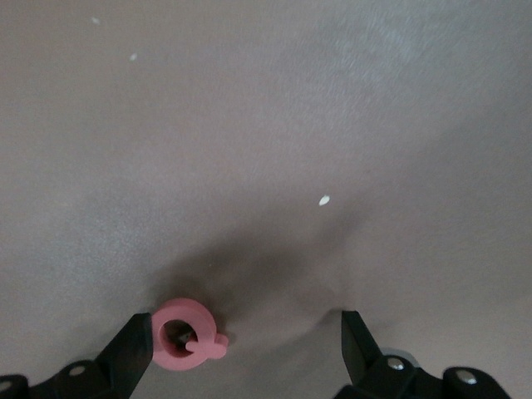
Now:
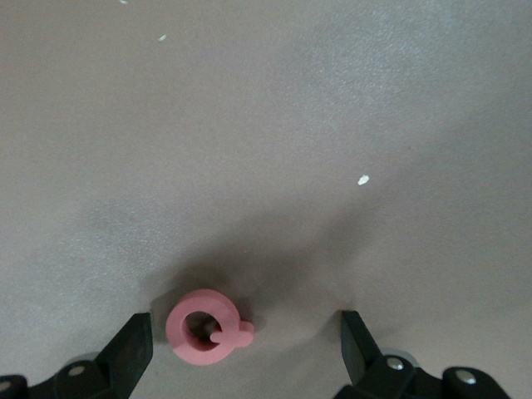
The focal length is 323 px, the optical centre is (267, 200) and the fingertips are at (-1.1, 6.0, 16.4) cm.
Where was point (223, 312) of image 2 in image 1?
[200, 322]
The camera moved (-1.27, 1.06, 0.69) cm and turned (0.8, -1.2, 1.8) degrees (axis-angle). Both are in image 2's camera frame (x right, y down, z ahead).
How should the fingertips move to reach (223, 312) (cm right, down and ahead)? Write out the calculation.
Same point in image 1: (200, 322)
Lens distortion: small
Without the rotation = (200, 322) rotated by (-0.8, 1.2, -1.8) degrees = (211, 329)
Shift in y = 329 - 312 = 17 px
Pixels from centre = 329 - 200 = 129 px
Depth = (focal length × move down - pixels from centre × move ahead) / shift = (323 × 1.06 - 129 × 0.69) / 17 = (342.38 - 89.01) / 17 = 253.37 / 17 = 14.9 cm
Right of the camera = (x - centre x) × depth / focal length = (223 - 267) × 14.9 / 323 = -2.0 cm
Down from the camera = (y - centre y) × depth / focal length = (312 - 200) × 14.9 / 323 = 5.2 cm
From the fingertips = (right, down, depth) - fingertips = (-2.0, 5.2, 14.9) - (-1.1, 6.0, 16.4) = (-0.9, -0.8, -1.5) cm
Between the fingers? yes
